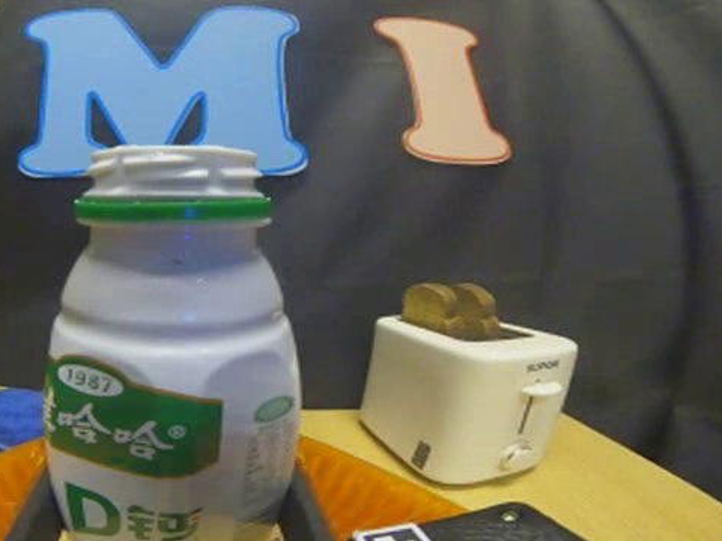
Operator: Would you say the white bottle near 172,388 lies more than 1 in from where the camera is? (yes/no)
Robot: yes
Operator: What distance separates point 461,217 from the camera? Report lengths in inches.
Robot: 24.3
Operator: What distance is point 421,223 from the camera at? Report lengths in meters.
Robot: 0.597
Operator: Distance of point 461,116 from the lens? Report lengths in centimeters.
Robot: 61.1
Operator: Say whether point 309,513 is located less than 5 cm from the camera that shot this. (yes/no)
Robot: no
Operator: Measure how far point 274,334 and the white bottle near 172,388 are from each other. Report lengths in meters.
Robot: 0.026
